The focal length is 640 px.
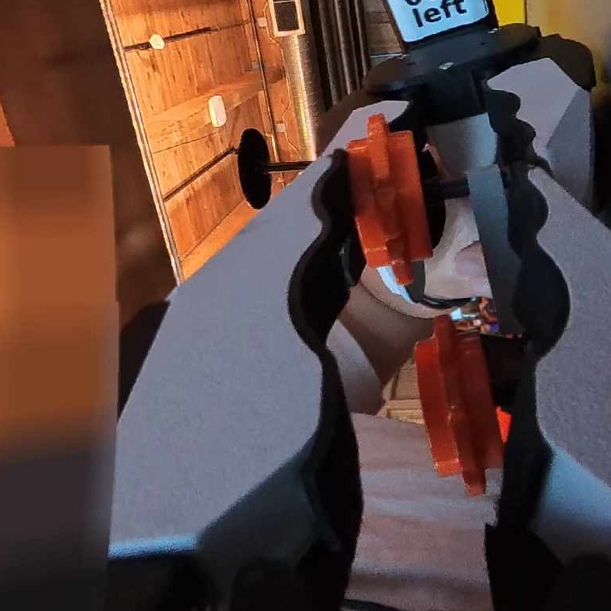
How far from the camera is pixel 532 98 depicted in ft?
0.58

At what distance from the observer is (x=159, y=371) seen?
0.296ft

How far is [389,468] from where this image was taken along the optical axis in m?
0.41

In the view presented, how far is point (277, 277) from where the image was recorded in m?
0.10

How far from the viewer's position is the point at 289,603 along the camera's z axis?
0.209 ft

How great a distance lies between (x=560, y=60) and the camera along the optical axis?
0.20 m

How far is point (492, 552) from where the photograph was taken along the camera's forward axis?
0.23 m
